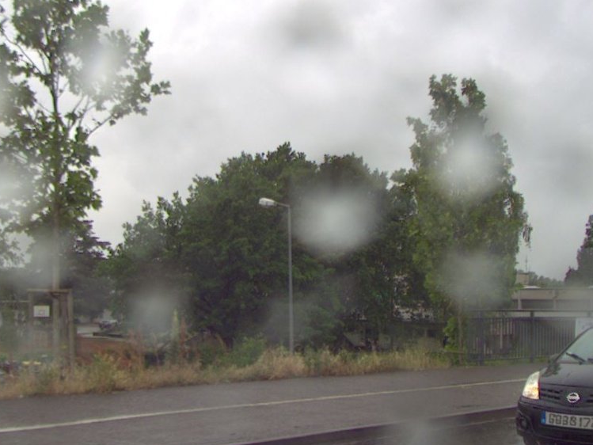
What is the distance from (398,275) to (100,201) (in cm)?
4873

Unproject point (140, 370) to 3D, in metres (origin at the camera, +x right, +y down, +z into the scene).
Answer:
(-2.76, 2.50, 13.52)

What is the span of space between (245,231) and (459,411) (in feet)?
139

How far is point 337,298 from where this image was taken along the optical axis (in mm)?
47568

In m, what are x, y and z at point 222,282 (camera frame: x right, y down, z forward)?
(-4.35, 3.35, 45.51)

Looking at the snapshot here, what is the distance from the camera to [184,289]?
146 ft

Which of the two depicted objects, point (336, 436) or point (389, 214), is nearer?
point (336, 436)

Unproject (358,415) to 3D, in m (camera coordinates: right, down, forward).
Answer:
(0.82, 2.48, 10.49)

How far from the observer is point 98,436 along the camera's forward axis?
831 cm

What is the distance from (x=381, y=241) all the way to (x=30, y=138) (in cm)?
4077

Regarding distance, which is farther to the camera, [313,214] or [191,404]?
[313,214]

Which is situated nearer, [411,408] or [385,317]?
[411,408]

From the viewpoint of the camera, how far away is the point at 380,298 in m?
53.3

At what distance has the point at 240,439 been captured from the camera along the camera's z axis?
8566 millimetres

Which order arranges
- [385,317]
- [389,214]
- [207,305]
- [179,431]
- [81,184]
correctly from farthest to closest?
[389,214] → [385,317] → [207,305] → [81,184] → [179,431]

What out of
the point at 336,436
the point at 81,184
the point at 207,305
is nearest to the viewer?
the point at 336,436

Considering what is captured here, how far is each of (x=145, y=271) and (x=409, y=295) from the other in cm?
1937

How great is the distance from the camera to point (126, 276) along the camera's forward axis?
46.6m

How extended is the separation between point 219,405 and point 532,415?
408 cm

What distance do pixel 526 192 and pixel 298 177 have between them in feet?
63.7

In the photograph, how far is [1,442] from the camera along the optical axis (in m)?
7.70

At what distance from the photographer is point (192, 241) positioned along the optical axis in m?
51.6

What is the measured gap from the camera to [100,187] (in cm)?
1359
